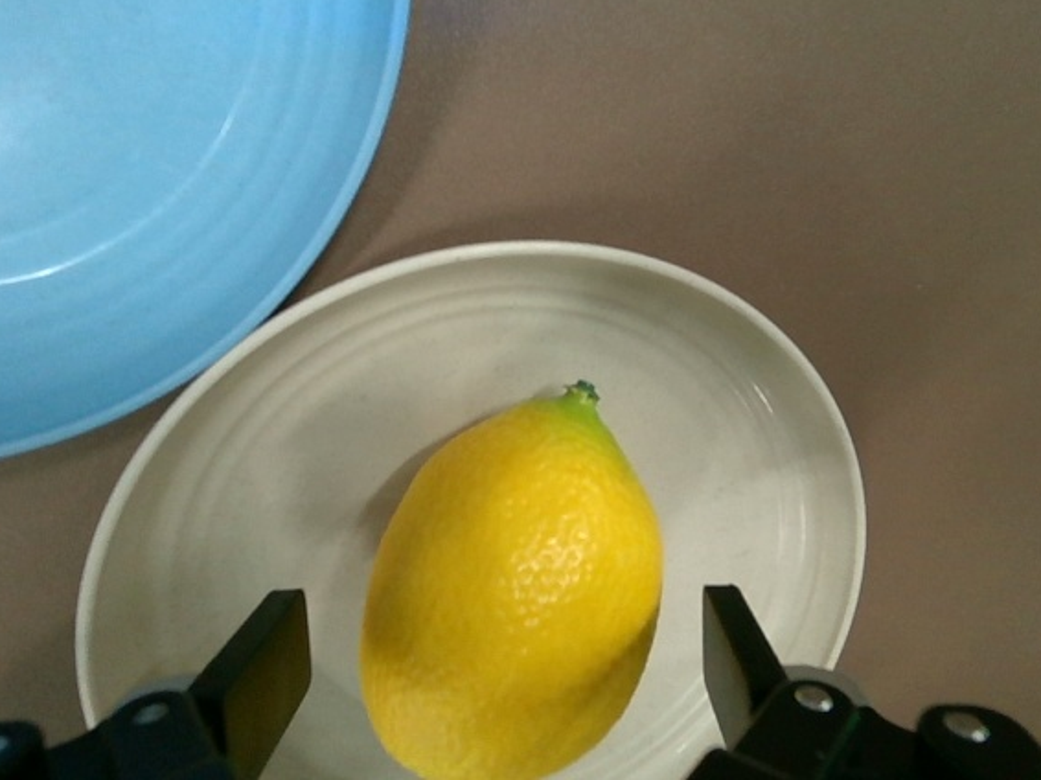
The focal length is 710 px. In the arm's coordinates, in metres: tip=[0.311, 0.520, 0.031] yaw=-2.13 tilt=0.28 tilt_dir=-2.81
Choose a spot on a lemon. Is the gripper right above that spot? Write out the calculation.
Lemon: pixel (514, 591)
Going straight down, the gripper lands at: (507, 600)
Gap right in the picture ≈ -0.002 m
Gap up in the picture ≈ 0.022 m
Picture right, in the arm's axes = (cos(yaw), sin(yaw)) = (cos(-2.13), sin(-2.13)) = (-0.531, -0.848)
Picture up, in the arm's axes = (-sin(yaw), cos(yaw)) = (0.848, -0.531)
Move = gap right × picture right + gap up × picture up = -0.002 × (-0.531, -0.848) + 0.022 × (0.848, -0.531) = (0.020, -0.010) m
Goal = tip + move = (0.311, 0.520) + (0.020, -0.010) = (0.331, 0.510) m
Length of the move = √(0.020² + (-0.010)²) = 0.022 m
Lined up (within 0.02 m)? 0.022 ≥ 0.02, so no
